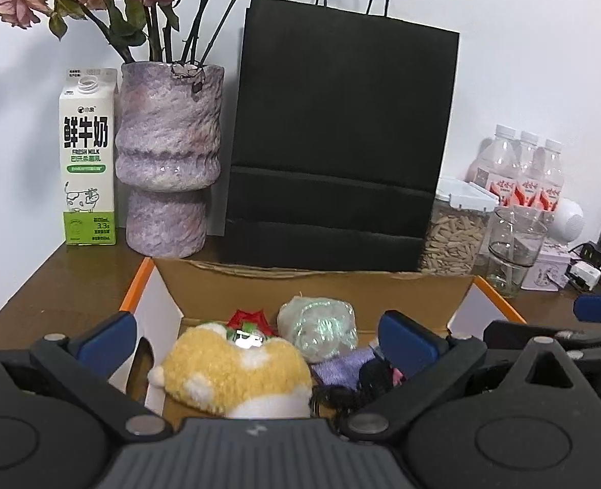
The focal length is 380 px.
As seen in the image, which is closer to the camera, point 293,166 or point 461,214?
point 293,166

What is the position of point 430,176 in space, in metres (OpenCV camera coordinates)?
(0.163, -0.082, 0.448)

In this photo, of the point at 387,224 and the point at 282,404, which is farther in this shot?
the point at 387,224

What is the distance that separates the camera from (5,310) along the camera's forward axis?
0.302 metres

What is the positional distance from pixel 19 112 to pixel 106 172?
23.6cm

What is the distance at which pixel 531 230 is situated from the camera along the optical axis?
54.2 cm

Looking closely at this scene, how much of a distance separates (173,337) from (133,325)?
0.195 m

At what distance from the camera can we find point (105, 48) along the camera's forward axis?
44.4cm

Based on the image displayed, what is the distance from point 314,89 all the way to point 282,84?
37 mm

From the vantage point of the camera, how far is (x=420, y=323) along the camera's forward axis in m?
0.391

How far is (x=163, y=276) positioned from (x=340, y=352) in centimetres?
16.9

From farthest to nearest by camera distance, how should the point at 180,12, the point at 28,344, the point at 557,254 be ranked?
the point at 557,254
the point at 180,12
the point at 28,344

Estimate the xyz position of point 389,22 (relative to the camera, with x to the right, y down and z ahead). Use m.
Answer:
(0.110, -0.253, 0.378)

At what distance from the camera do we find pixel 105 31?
1.073 ft

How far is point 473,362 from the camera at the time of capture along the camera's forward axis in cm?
8.5

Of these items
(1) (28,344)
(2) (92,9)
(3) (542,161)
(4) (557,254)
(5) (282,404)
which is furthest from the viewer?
(3) (542,161)

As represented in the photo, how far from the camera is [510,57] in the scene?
50.5 cm

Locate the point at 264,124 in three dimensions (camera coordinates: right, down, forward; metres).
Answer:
(-0.040, -0.135, 0.413)

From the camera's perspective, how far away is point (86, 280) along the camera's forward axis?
38.8 centimetres

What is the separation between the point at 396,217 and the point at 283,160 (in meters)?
0.159

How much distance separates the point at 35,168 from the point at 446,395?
2.119 ft

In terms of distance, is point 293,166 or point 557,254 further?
point 557,254

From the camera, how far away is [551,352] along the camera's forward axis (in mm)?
84
